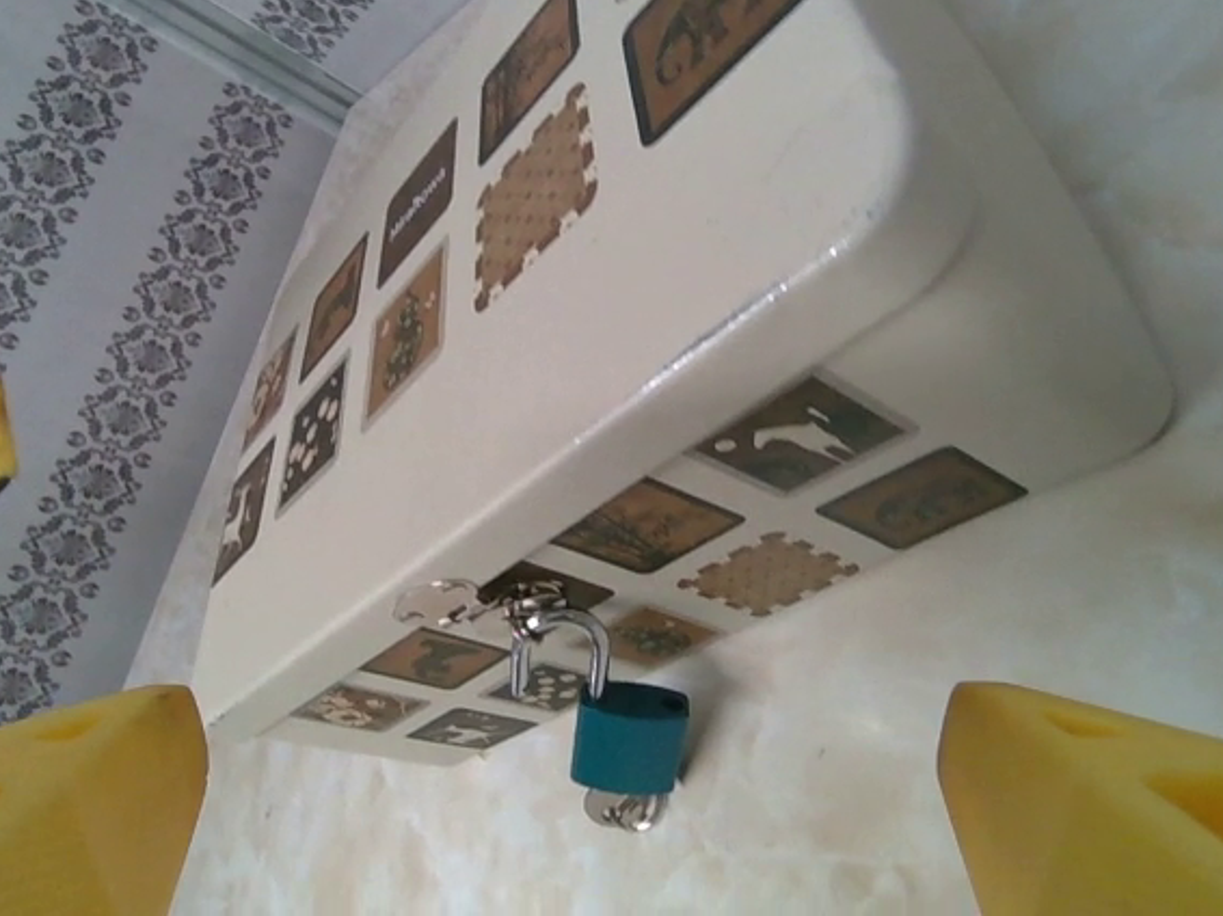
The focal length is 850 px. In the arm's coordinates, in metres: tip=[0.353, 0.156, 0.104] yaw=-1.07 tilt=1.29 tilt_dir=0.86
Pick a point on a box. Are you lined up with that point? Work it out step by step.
Box: pixel (714, 299)
Where the gripper would land if it went straight down: (1011, 835)
Error right in the picture ≈ 0.022 m, after correcting for the viewing angle (in raw pixels, the point is left of the landing spot)
Error up in the picture ≈ 0.053 m
Picture right, in the arm's axes = (cos(yaw), sin(yaw)) = (cos(-1.07), sin(-1.07)) = (0.480, -0.877)
Picture up, in the arm's axes = (-sin(yaw), cos(yaw)) = (0.877, 0.480)
Move = error right × picture right + error up × picture up = 0.022 × (0.480, -0.877) + 0.053 × (0.877, 0.480) = (0.057, 0.006) m
New position = tip + move = (0.353, 0.156) + (0.057, 0.006) = (0.410, 0.162) m
Length of the move = √(0.057² + 0.006²) = 0.057 m
Lined up (within 0.02 m)? 0.057 ≥ 0.02, so no
